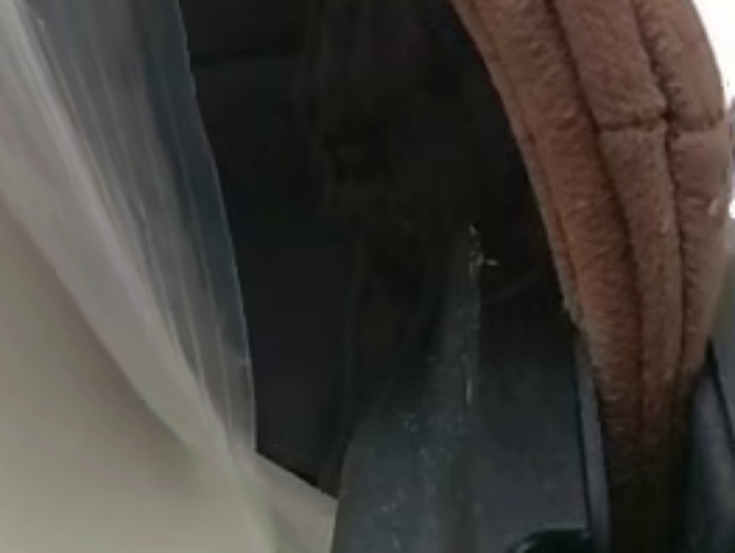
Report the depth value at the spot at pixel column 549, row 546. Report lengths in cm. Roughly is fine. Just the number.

6

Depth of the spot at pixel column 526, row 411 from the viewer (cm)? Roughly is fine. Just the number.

7

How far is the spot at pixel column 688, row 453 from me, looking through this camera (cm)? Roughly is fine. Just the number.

7

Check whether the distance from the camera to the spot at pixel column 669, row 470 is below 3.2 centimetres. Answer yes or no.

No.

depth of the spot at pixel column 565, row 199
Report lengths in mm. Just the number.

64

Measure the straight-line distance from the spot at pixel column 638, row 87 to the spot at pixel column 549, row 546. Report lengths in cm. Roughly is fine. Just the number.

3

